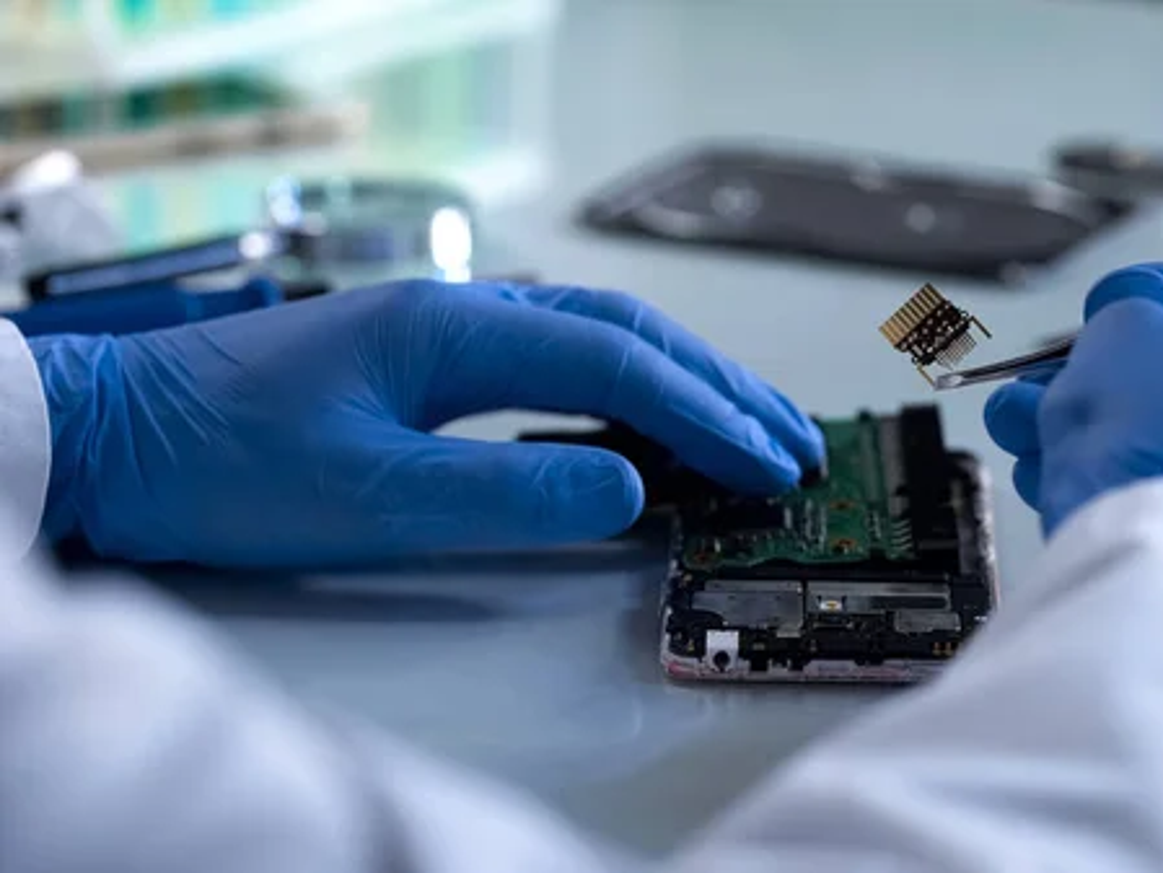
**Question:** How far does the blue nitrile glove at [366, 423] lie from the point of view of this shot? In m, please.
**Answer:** around 0.695m

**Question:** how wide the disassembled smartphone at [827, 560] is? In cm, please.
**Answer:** around 7.1cm

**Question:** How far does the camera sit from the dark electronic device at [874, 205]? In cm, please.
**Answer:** around 98.2cm

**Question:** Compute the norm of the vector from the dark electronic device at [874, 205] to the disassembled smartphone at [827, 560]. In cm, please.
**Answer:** around 31.3cm

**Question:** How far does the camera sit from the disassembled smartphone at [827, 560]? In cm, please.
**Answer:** around 68.6cm

